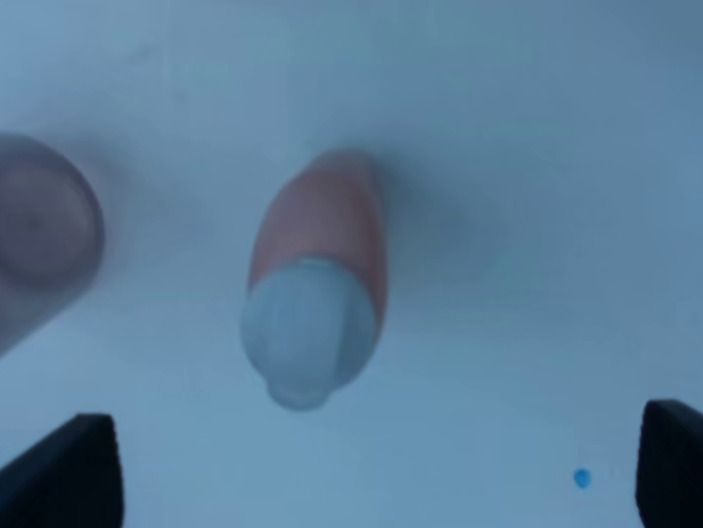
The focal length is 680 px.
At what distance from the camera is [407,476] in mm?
273

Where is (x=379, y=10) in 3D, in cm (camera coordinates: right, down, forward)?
(1.0, -8.6, 23.5)

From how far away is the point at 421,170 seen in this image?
246 mm

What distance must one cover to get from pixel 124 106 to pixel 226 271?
67 millimetres

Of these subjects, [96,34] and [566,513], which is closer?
[96,34]

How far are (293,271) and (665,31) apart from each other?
0.174 metres

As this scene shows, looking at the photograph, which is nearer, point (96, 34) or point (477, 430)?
point (96, 34)

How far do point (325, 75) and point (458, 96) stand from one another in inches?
1.85

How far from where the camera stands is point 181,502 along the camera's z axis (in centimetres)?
27.5

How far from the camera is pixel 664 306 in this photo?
0.846ft

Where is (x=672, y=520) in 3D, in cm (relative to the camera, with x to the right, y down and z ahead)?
(5.0, 4.0, 10.7)

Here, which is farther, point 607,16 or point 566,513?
point 566,513

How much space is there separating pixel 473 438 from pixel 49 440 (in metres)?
0.193

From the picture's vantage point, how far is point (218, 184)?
0.811ft

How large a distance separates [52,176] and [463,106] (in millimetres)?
142

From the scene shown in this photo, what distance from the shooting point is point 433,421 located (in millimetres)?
268

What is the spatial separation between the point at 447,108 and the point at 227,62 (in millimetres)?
78

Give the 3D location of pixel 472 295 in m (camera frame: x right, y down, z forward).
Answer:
(0.045, 0.012, 0.257)

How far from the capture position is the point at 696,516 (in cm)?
10.0

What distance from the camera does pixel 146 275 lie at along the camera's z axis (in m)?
0.254

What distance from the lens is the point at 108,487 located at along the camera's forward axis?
0.115 m
